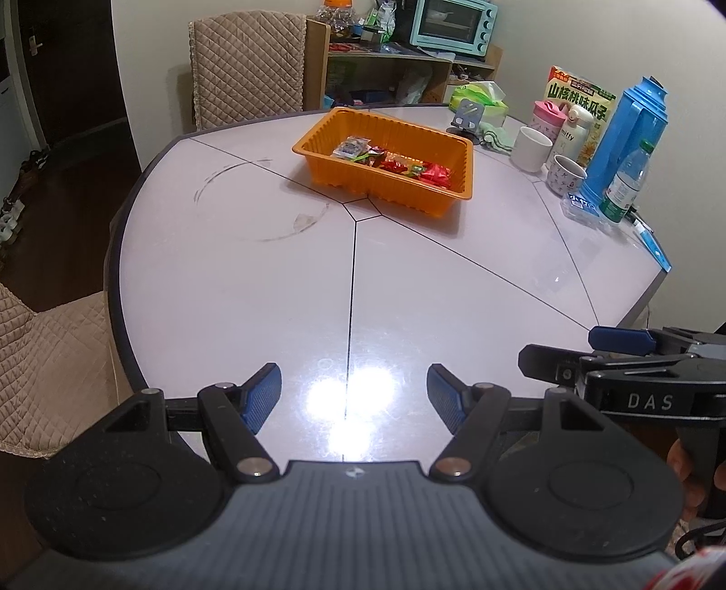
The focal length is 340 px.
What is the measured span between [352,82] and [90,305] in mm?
1465

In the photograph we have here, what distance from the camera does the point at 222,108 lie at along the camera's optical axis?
1075 millimetres

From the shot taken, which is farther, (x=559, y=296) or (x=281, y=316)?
(x=559, y=296)

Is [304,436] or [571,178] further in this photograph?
[571,178]

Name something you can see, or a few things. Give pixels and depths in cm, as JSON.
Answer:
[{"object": "snack box", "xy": [580, 97], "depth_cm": 63.5}, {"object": "glossy table", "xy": [272, 290], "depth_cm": 39.2}]

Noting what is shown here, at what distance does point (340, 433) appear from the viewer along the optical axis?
29.9 centimetres

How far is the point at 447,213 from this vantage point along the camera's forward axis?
52.6cm

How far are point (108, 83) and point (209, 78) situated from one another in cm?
188.4

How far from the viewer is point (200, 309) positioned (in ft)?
1.190

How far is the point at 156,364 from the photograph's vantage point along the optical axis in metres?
0.313

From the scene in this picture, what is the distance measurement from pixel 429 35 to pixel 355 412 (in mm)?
1475

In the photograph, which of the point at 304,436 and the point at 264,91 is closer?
the point at 304,436

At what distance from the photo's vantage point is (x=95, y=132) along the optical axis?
6.644 feet

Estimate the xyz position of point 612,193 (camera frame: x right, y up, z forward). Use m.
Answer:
(0.529, 0.191, 0.523)

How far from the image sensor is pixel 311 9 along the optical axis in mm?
1076

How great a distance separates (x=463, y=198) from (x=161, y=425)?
45.2 cm

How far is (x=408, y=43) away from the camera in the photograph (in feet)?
3.781

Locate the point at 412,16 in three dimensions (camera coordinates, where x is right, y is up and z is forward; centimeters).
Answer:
(23.8, 110.7, 103.9)
